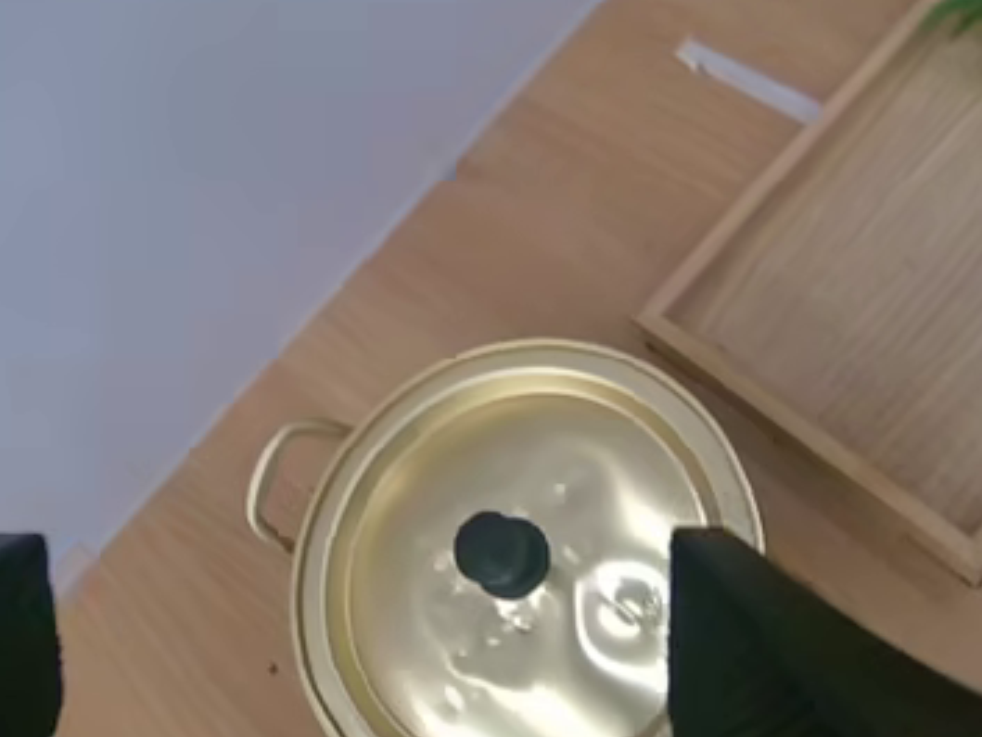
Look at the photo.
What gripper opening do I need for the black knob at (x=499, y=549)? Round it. 4 cm
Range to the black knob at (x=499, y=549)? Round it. 39 cm
